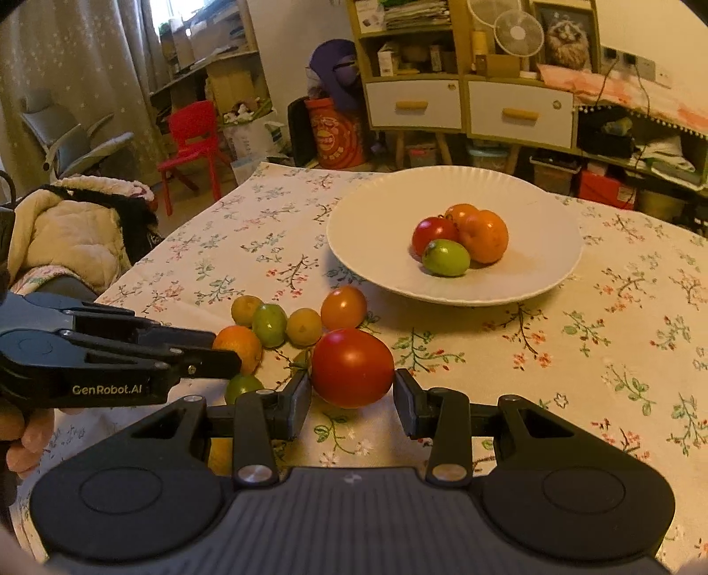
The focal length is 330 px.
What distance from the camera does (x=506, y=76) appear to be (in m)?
0.792

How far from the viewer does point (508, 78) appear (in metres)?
0.789

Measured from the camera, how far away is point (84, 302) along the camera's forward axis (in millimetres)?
168

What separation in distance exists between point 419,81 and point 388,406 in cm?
114.2

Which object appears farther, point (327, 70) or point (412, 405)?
point (327, 70)

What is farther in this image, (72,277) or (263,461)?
(72,277)

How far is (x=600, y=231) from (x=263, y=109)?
5.514ft

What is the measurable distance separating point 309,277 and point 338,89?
3.981ft

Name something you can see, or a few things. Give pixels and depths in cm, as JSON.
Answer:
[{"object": "tomato", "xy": [352, 366], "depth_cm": 13.1}]

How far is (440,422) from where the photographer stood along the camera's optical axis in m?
0.079

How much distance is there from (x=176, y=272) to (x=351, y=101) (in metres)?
1.174

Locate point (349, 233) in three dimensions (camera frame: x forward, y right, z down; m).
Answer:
(0.265, -0.002, -0.056)

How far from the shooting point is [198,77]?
1407mm

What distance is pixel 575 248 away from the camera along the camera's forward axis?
199 millimetres

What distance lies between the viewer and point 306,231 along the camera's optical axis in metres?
0.346

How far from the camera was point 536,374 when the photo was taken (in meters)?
0.174

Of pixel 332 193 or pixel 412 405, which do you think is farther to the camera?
pixel 332 193

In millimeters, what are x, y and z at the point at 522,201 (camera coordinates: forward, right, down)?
(271, 161, -94)
